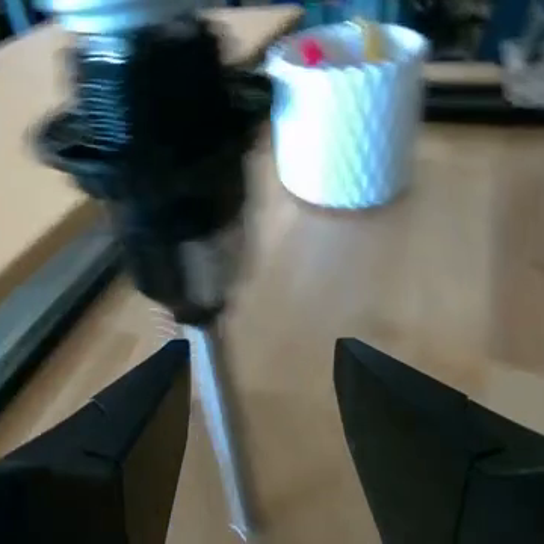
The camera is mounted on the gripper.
Operator: What is the full left/right, up/down, forward/back move of the jaws toward the metal stem near (210, 361)? Measure in centimeters. Roughly is fine.
Robot: 1 centimetre left, 1 centimetre down, 2 centimetres forward
